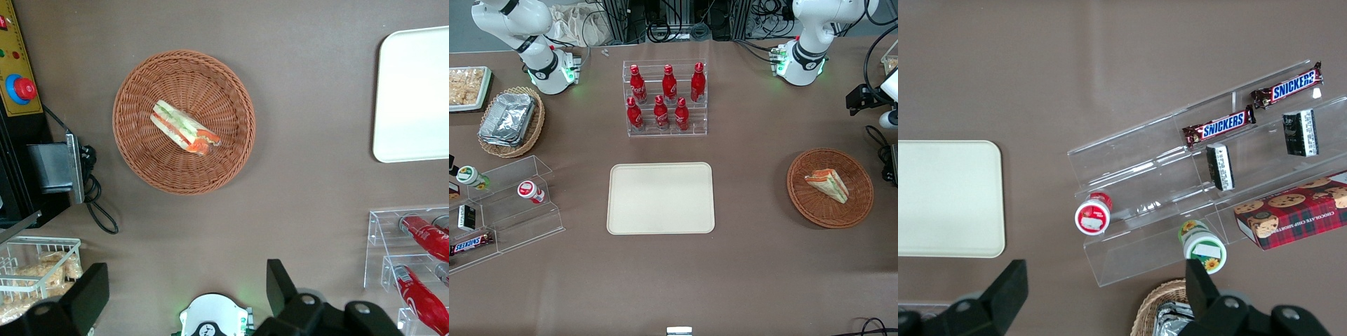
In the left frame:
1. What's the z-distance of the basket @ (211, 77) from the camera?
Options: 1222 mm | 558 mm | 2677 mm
558 mm
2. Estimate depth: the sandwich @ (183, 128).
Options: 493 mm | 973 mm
493 mm
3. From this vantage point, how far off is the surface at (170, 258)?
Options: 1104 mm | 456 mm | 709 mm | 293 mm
709 mm
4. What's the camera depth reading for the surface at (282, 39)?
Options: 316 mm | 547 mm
547 mm
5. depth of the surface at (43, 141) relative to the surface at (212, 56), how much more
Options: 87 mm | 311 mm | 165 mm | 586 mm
87 mm
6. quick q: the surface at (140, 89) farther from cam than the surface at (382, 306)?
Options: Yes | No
No
